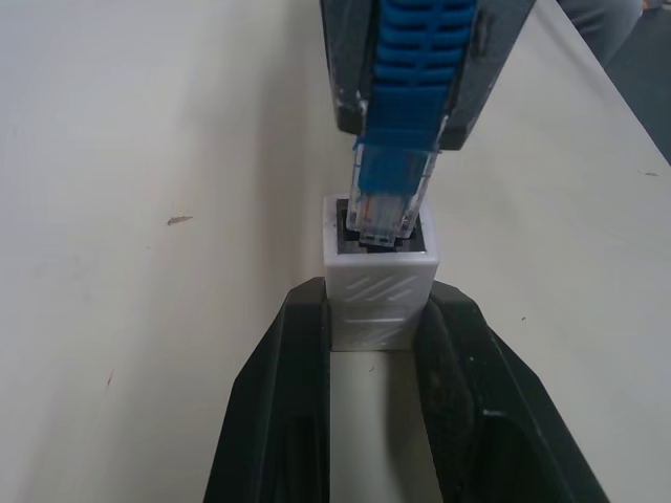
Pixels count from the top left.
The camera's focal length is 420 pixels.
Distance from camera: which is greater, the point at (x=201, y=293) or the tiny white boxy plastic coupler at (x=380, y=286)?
The point at (x=201, y=293)
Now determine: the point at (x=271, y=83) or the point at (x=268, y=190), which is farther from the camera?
The point at (x=271, y=83)
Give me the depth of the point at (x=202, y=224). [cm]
12.0 cm
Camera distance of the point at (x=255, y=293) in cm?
10.7 cm
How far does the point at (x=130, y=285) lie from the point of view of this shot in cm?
10.8 cm
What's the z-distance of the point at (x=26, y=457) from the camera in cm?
8.4 cm
